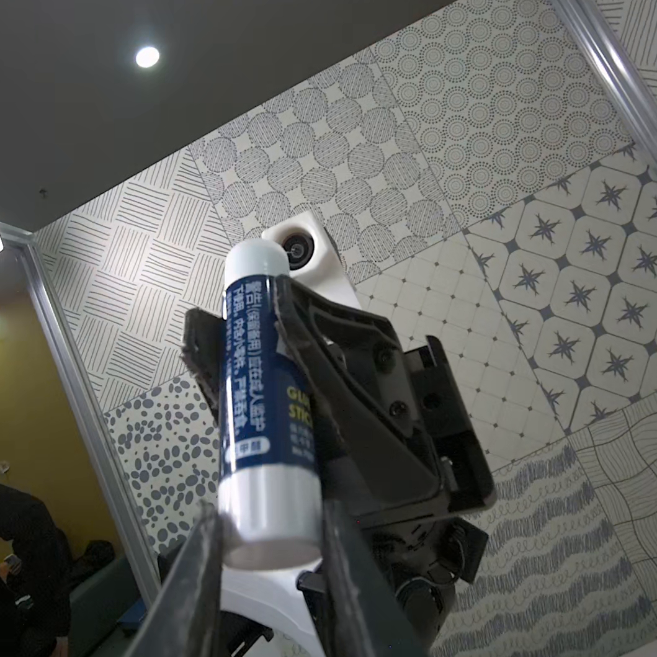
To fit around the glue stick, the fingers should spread 1 inch.
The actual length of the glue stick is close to 4 inches.
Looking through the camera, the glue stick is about 3 inches away.
